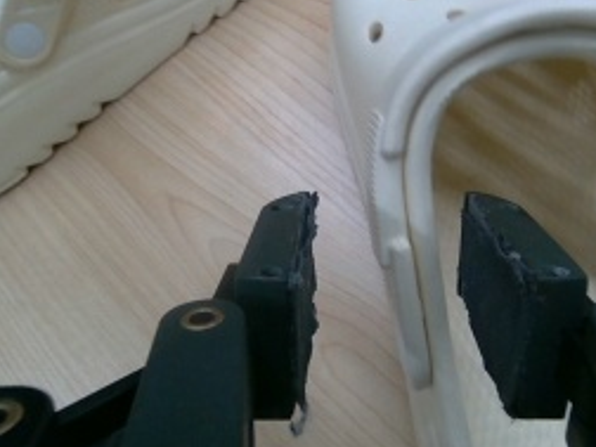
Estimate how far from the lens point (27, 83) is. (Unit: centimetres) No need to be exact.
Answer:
around 23 cm
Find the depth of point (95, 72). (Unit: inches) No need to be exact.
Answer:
around 10 in
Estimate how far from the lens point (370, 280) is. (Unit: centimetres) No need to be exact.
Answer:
around 20 cm
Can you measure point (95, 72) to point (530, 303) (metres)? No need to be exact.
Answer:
around 0.23 m
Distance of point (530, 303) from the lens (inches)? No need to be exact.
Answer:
around 3 in
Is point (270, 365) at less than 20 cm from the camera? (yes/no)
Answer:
yes
